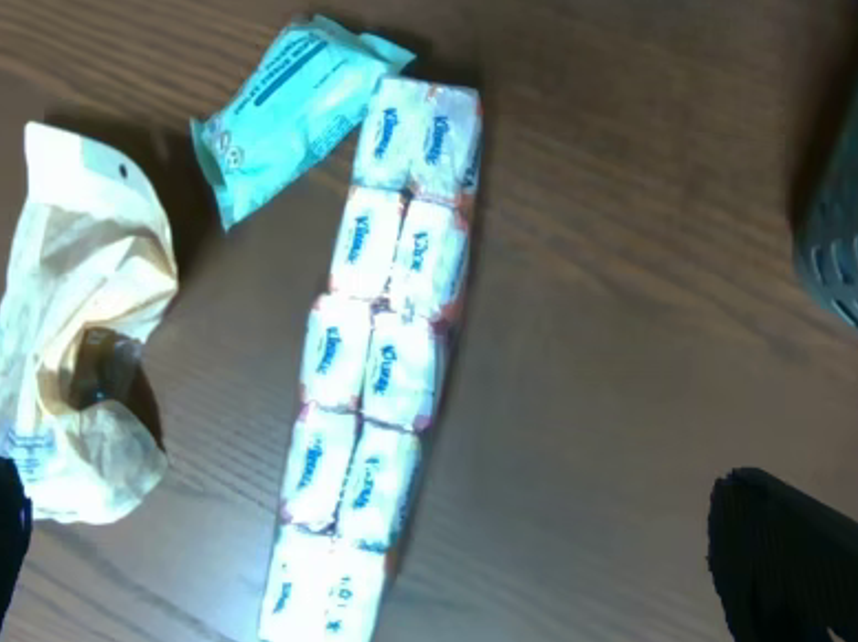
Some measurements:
1. How much do the fingers need to go left or right to get in line with the teal packet (mm)? Roughly is fine. Return JSON. Count left as positive.
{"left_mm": 36}
2. How far forward of the tool tip is the teal packet, along the tool axis (mm)? Roughly is fine. Return JSON.
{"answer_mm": 295}
